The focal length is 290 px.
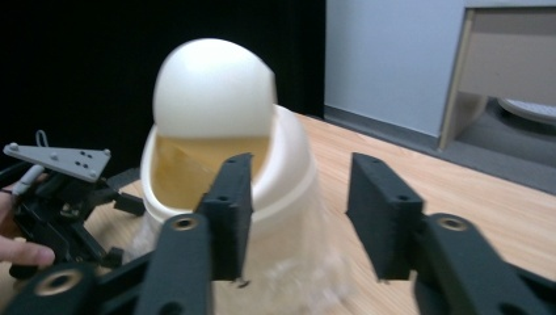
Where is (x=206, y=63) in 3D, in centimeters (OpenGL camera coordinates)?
(-4.3, 5.7, -17.4)

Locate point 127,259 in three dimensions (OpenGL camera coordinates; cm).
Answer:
(-14.9, -10.1, -28.1)

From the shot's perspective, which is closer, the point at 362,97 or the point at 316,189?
the point at 316,189

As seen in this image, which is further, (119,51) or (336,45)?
(336,45)

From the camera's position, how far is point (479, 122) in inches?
66.05

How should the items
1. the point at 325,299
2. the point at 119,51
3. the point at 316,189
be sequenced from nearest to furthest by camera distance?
the point at 316,189 < the point at 325,299 < the point at 119,51

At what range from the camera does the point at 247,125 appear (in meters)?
0.178

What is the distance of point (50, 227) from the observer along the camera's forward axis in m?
0.266

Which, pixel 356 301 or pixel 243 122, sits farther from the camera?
pixel 356 301

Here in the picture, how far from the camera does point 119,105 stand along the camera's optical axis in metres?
1.225

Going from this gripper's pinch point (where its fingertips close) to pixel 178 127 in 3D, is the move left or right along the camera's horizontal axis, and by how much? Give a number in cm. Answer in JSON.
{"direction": "left", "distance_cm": 7.3}

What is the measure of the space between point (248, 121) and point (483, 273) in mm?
144

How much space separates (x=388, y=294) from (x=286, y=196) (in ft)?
0.536

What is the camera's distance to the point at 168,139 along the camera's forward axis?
0.690 ft

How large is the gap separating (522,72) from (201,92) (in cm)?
142.2

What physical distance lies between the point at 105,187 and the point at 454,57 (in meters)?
1.428

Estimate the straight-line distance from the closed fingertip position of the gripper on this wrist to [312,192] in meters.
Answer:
0.095

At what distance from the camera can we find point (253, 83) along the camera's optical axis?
0.174 m

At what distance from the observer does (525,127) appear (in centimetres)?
157.3

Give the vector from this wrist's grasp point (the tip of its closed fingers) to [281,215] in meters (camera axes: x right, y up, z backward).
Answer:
(-0.006, -0.030, -0.067)

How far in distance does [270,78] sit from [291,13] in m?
1.399

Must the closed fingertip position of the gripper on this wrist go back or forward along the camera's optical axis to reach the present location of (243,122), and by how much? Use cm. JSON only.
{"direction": "forward", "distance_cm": 6.4}

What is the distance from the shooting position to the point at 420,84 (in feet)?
4.643

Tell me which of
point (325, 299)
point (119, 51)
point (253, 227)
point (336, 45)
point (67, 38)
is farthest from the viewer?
point (336, 45)

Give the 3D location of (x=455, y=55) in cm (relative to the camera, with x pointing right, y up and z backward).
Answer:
(78.8, 44.8, -125.1)

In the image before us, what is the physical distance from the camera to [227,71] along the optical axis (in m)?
0.172

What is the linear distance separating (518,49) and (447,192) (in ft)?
3.684
